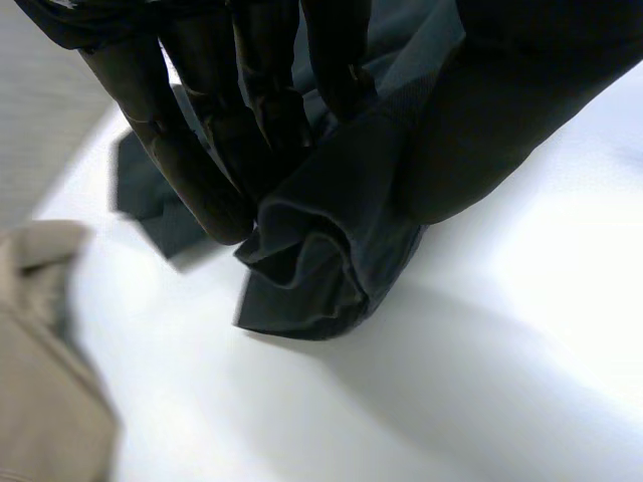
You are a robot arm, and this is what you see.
Prompt: So how far away from us is the point at [402, 388] in this picture? Tell me briefly.
Response: About 22.4 cm from the camera.

Prompt: Kindly provide the distance between the point at [438, 289] and the point at [426, 273]. Answer in a sentence.
Response: It's about 1.3 cm.

Prompt: Checking: how far is the point at [579, 334] from my camera right now? Tell me briefly.
Response: Roughly 19.9 cm from the viewpoint.

Prompt: Depth estimate for the point at [63, 209], please. Tell me briefly.
Response: Roughly 52.3 cm.

Prompt: Quick one: depth of the point at [438, 289]? Tell me briefly.
Response: 24.0 cm, roughly.

Prompt: Which is further into the scene, the point at [17, 149] or the point at [426, 273]? Answer in a sentence.
Response: The point at [17, 149] is further.

Prompt: At what distance from the camera does the point at [32, 128] appear? Answer in a sentence.
Response: It's about 57.0 cm away.

Prompt: Let me check the distance from the point at [17, 149] to the point at [402, 388]. Tell me briefly.
Response: 63.4 cm or so.

